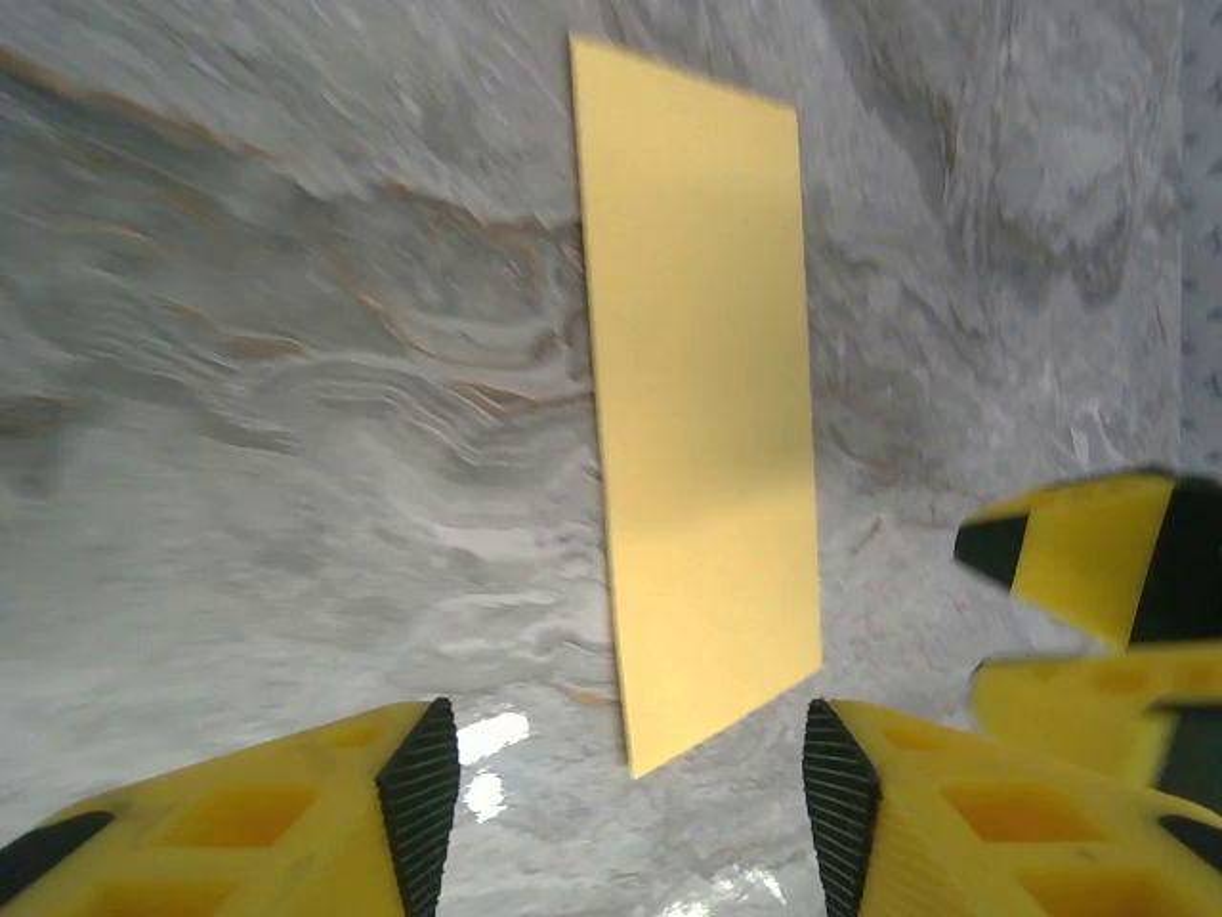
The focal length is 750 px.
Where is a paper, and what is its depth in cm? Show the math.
Position in the image: (690, 161)
Endpoints: (683, 74), (725, 724)
Span in the image = sqrt((725 - 683)**2 + (724 - 74)**2) = 651 px
Actual span ~ 19.2 cm
Depth = focal length * actual span / span in the image = 750 * 19.2 / 651 = 22.1 cm
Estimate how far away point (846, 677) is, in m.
0.277
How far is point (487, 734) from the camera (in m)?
0.175
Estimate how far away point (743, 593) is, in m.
0.236
